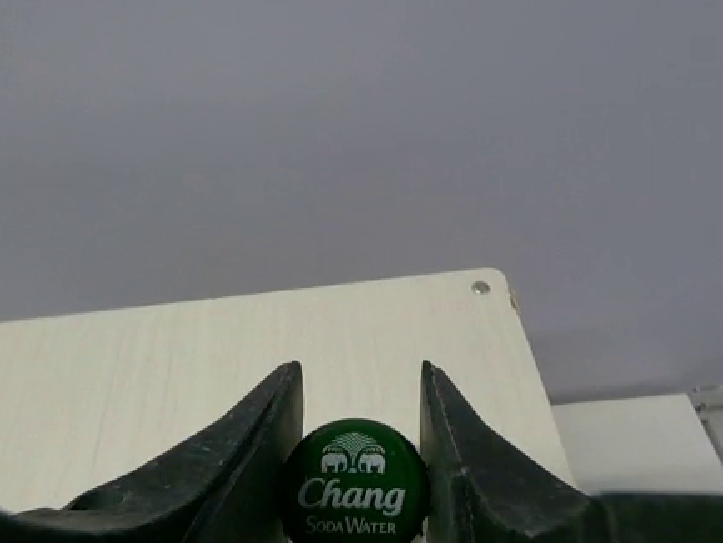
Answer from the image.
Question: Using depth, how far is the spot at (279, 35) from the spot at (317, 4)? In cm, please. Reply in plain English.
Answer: My estimate is 3.6 centimeters.

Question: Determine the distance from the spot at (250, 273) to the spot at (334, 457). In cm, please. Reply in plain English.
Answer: Straight line: 52.0 centimeters.

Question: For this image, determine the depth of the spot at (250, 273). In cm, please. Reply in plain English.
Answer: Roughly 62.7 centimeters from the viewpoint.

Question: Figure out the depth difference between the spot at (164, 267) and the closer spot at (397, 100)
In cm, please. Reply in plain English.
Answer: 10.1 centimeters behind.

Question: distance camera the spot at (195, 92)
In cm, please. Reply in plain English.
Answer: About 50.0 centimeters.

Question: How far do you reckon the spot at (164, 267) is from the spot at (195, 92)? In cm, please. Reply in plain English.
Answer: Around 18.3 centimeters.

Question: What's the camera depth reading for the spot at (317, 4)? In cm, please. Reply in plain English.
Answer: That's 46.1 centimeters.

